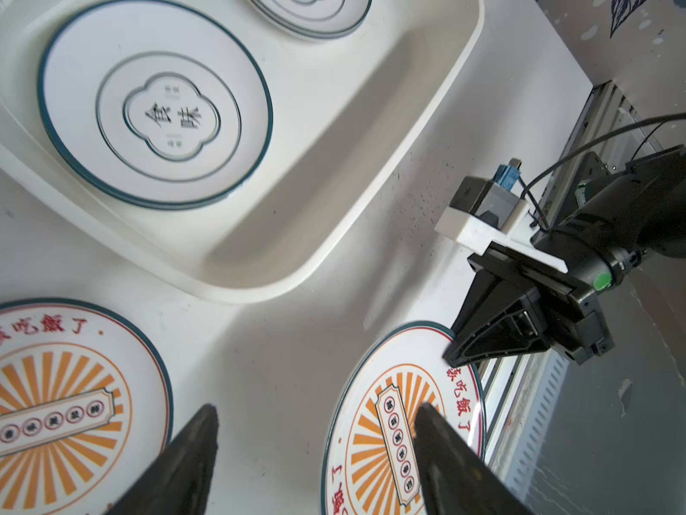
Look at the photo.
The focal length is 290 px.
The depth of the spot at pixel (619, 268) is 23.7 centimeters.
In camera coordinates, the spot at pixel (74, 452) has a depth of 20.0 centimeters.
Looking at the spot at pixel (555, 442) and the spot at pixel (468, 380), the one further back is the spot at pixel (555, 442).
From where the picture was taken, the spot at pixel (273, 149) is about 30.2 centimeters away.
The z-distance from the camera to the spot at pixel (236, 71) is 27.2 centimeters.
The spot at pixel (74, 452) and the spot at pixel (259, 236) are 21.2 centimeters apart.
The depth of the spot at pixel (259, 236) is 28.4 centimeters.
